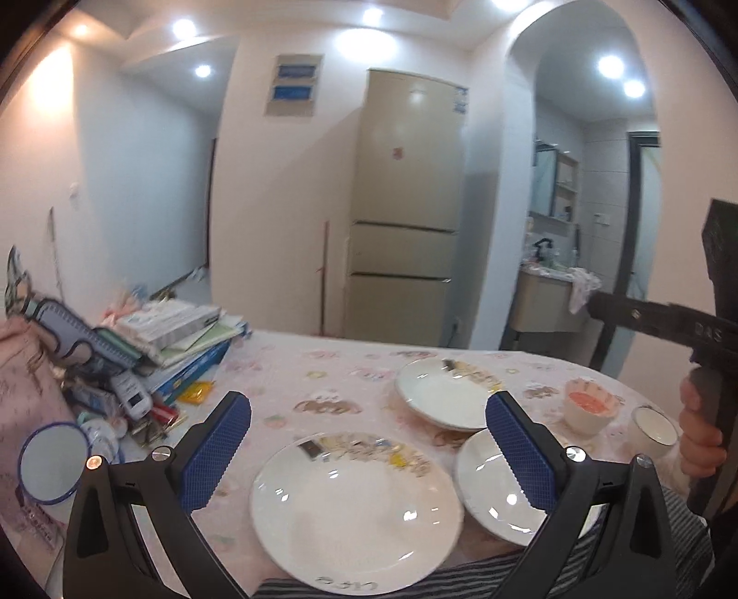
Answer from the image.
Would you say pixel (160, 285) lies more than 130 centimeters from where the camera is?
Yes
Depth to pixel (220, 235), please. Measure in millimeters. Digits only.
1653
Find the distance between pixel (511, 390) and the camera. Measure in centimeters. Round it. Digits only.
49
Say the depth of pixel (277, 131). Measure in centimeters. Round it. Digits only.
148
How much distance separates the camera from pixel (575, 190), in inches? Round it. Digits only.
72
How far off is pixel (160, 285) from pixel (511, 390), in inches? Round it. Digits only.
136
